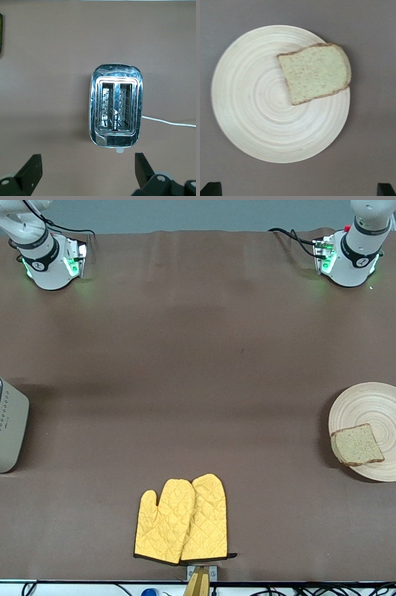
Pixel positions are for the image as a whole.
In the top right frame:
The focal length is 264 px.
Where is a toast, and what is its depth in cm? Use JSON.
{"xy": [315, 74], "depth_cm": 55.0}
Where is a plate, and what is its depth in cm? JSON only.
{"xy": [260, 110], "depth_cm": 60.0}
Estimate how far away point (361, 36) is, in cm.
58.6
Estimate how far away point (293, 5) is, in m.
0.583
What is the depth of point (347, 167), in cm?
62.9
